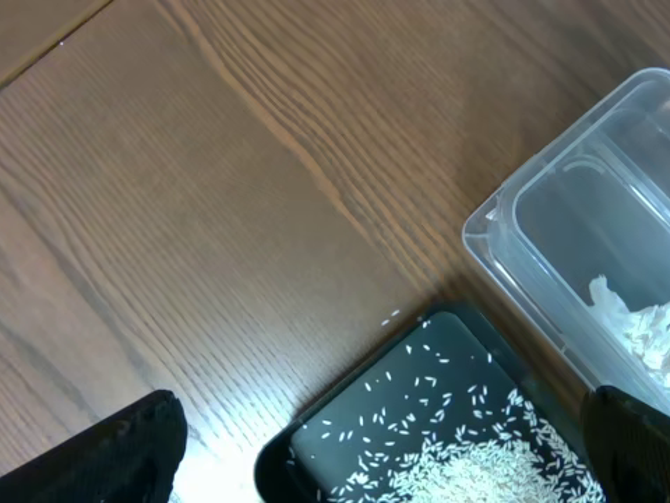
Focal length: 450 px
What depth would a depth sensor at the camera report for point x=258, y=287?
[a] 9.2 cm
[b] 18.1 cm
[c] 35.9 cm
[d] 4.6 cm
[c]
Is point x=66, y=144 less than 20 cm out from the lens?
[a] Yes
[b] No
[b]
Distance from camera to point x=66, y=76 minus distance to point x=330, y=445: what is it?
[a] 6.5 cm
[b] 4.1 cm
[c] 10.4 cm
[a]
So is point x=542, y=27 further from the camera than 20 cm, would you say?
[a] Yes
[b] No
[a]
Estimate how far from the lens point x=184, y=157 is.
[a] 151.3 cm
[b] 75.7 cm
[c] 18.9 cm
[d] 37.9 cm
[d]
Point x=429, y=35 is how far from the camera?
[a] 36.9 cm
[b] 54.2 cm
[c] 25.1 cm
[a]
